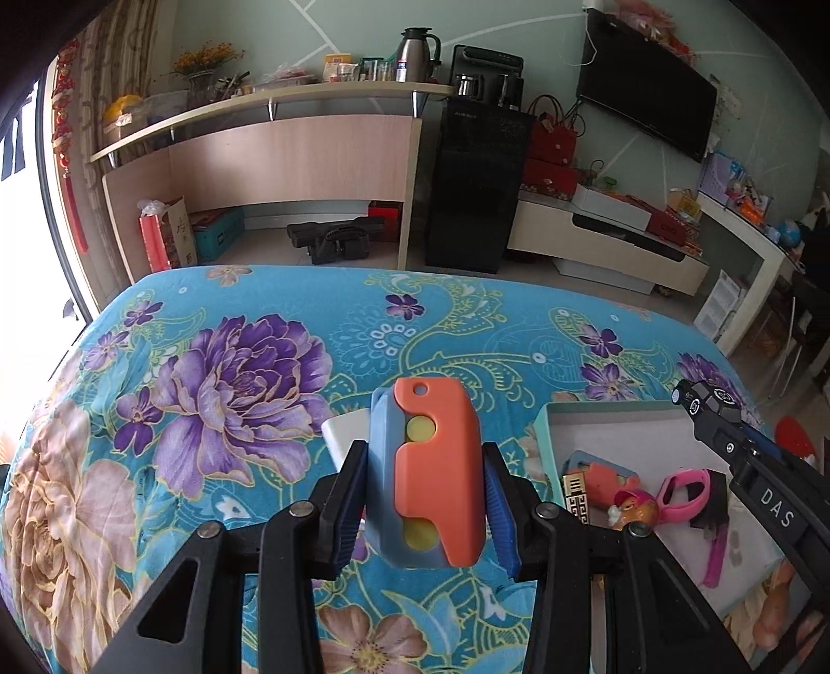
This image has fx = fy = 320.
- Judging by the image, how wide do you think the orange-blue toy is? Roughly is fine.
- 38 mm.
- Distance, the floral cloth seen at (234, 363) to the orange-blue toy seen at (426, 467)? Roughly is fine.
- 262 mm.
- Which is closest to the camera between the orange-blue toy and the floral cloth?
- The orange-blue toy.
